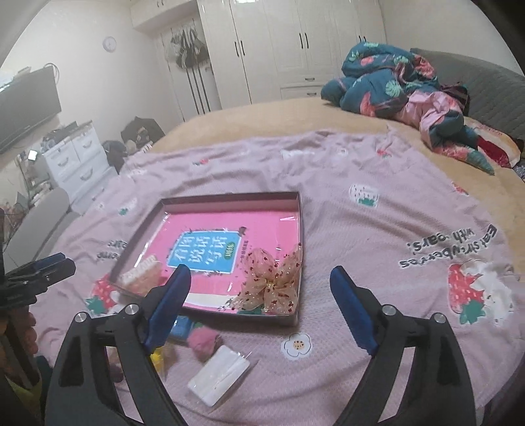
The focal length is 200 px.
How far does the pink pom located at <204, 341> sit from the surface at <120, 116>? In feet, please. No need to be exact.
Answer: 8 feet
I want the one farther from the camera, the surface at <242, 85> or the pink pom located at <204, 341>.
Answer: The surface at <242, 85>
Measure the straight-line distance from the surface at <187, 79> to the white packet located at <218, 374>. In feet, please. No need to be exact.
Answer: 12 feet
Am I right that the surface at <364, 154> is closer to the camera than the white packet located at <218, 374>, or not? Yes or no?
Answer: No
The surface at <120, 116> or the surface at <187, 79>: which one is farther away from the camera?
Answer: The surface at <187, 79>
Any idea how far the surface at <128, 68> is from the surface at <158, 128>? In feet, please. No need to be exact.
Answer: 4 feet
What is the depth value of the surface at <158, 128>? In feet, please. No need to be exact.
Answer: 7 feet
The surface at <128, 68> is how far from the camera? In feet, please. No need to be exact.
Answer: 5 feet
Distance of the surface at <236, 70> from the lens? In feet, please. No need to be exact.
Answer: 7 feet
